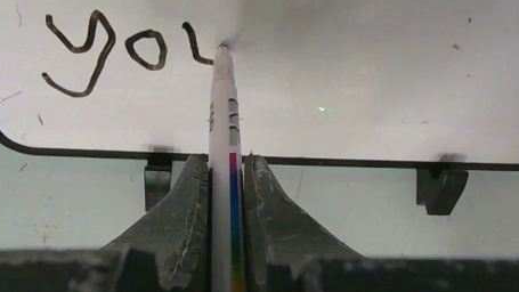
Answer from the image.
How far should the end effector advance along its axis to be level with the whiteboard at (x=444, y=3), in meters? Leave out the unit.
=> 0.070
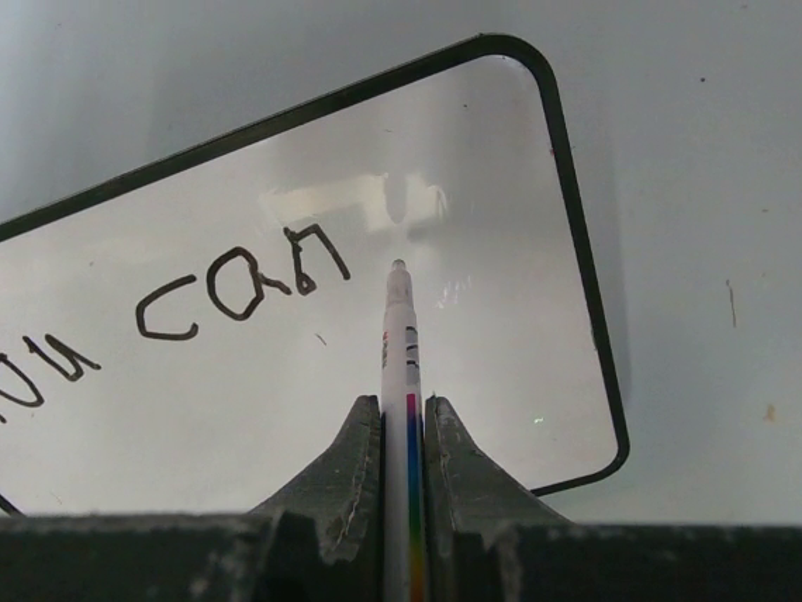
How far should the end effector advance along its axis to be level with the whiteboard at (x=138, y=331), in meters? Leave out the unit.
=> 0.070
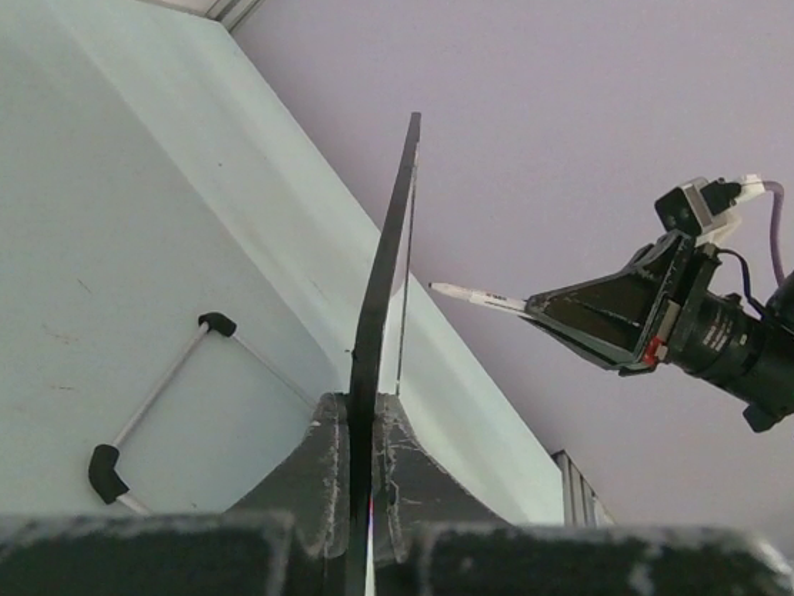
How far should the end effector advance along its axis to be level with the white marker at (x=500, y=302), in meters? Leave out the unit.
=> 0.222
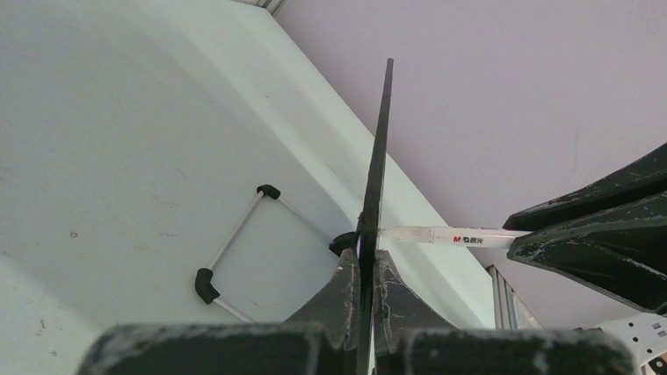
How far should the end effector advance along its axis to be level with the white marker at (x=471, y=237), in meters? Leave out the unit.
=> 0.038
